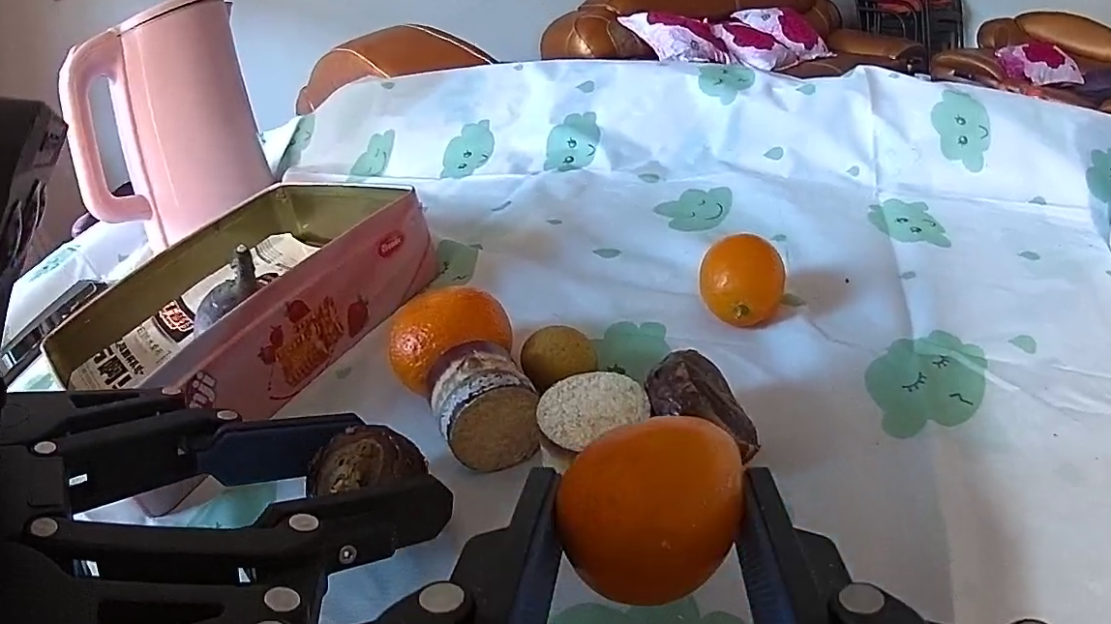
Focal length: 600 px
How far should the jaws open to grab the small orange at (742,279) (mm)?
Around 35 mm, I'd say.
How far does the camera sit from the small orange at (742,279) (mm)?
About 231 mm.
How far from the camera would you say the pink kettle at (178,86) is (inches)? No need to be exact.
It's roughly 14 in from the lens.
